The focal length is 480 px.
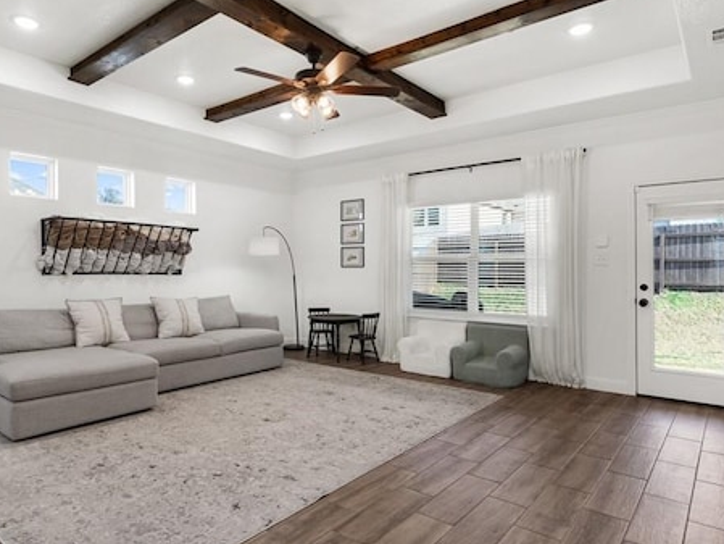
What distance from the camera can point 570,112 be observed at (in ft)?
16.1

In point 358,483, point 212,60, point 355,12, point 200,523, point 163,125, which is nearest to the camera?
point 200,523

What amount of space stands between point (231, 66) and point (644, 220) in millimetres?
4191

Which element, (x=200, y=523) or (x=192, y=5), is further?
(x=192, y=5)

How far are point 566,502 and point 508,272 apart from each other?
3470 mm

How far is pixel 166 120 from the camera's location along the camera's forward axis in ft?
16.6

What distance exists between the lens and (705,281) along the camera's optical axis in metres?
4.66

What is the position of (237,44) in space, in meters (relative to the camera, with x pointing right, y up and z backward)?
(-1.04, 1.88, -3.90)

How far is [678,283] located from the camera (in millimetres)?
4791

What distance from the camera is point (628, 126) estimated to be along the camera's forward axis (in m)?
5.02

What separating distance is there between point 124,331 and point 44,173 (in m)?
1.89

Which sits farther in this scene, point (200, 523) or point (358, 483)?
point (358, 483)

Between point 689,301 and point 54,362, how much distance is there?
5.59 m

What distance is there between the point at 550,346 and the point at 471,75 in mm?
2900

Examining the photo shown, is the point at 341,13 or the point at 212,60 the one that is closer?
the point at 341,13

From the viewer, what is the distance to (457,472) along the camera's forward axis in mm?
2966

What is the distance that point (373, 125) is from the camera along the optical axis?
6.05 metres

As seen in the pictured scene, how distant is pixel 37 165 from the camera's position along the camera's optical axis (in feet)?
15.6

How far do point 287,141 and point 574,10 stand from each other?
13.3ft

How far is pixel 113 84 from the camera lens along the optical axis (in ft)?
15.1

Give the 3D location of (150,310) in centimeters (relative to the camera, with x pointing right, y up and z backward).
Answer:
(-244, -45, -527)

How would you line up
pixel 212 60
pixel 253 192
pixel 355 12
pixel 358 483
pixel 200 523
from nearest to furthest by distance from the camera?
pixel 200 523
pixel 358 483
pixel 355 12
pixel 212 60
pixel 253 192

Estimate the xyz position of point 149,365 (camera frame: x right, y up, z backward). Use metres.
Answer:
(-1.85, -0.81, -3.95)
